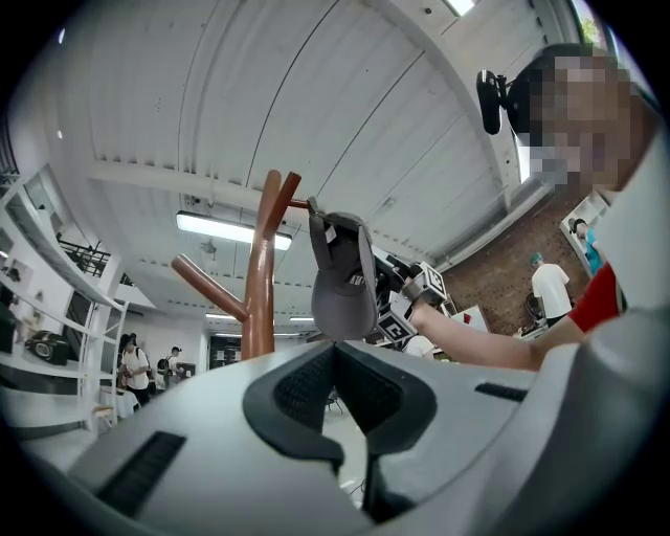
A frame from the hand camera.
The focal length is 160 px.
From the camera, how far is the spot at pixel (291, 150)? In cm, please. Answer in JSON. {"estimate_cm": 117.8}
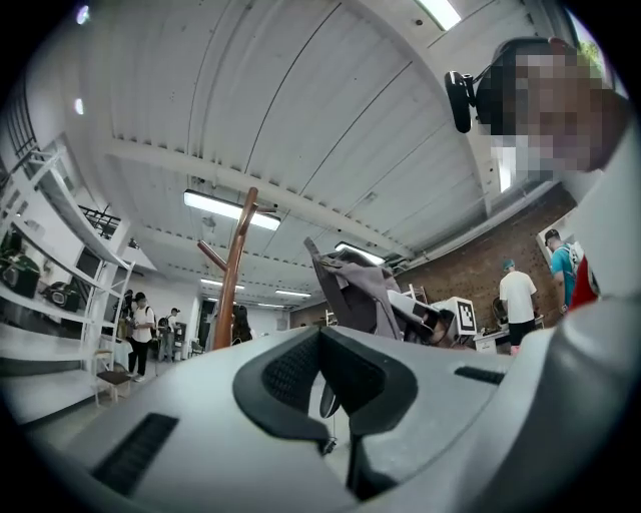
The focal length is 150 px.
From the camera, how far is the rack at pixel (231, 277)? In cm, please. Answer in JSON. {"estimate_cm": 32.6}
